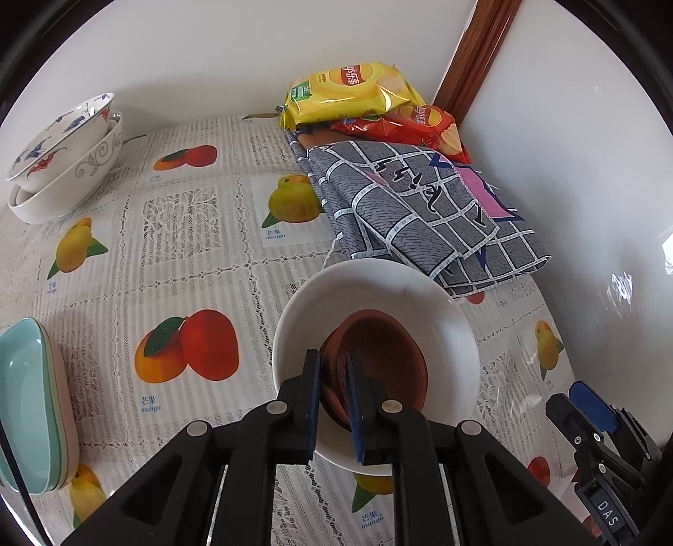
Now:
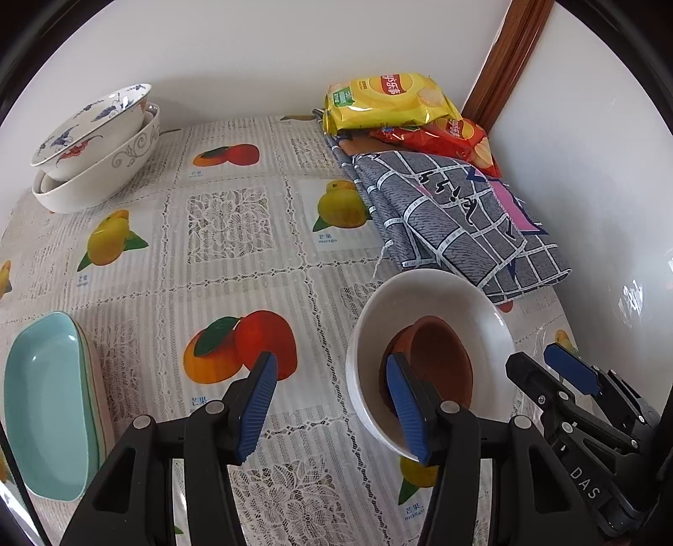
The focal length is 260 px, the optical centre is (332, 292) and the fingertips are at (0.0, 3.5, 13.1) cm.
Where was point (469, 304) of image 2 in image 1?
[418, 295]
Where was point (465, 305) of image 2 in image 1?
[414, 296]
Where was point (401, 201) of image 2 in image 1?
[349, 190]
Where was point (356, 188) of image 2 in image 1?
[309, 181]
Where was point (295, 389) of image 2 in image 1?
[237, 389]
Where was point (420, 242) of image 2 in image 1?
[371, 232]
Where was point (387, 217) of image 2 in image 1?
[337, 208]
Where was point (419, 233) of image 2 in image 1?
[367, 222]
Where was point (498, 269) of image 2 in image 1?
[462, 257]
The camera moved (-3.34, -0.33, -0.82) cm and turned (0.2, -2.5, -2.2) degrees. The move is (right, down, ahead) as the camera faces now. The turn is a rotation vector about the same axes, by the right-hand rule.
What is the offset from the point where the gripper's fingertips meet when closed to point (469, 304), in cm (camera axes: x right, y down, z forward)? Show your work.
Match in image 1: (418, 295)
Lens distortion: too large to triangulate
Depth by eye ≈ 16.5 cm
Right of the camera ≈ 9.7 cm
Down from the camera ≈ 0.9 cm
Offset = (right, down, depth) - fingertips = (9.7, 0.9, 16.5) - (0.0, 3.5, 13.1) = (9.7, -2.6, 3.4) cm
Would closing now pinch that exact spot? no
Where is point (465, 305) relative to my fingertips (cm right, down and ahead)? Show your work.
Match in image 1: (414, 296)
Lens distortion: too large to triangulate
Depth by eye ≈ 16.6 cm
Right of the camera ≈ 9.5 cm
Down from the camera ≈ 0.9 cm
Offset = (right, down, depth) - fingertips = (9.5, 0.9, 16.6) - (0.0, 3.5, 13.1) = (9.5, -2.6, 3.5) cm
Would closing now pinch that exact spot? no
